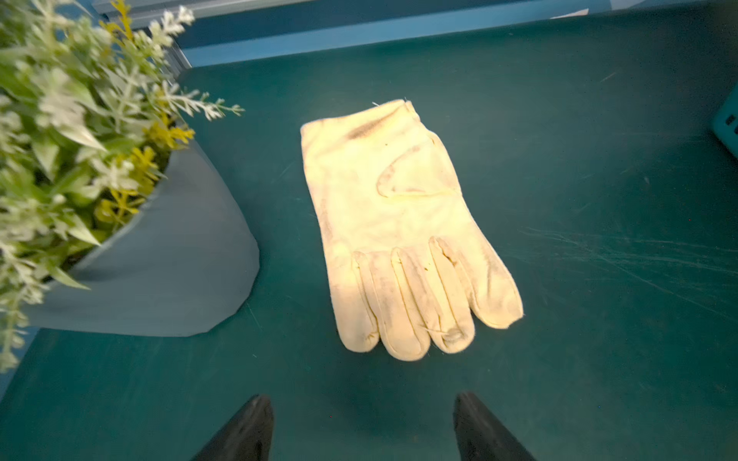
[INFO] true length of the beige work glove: 23.5 cm
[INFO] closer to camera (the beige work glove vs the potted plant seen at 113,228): the potted plant
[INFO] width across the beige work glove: 12.7 cm
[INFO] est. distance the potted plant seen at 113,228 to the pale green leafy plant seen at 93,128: 3.9 cm
